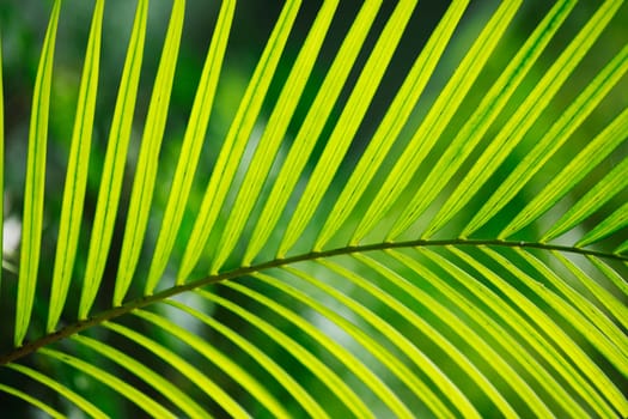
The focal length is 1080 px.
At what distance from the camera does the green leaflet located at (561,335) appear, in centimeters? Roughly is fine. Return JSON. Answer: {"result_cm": 72}
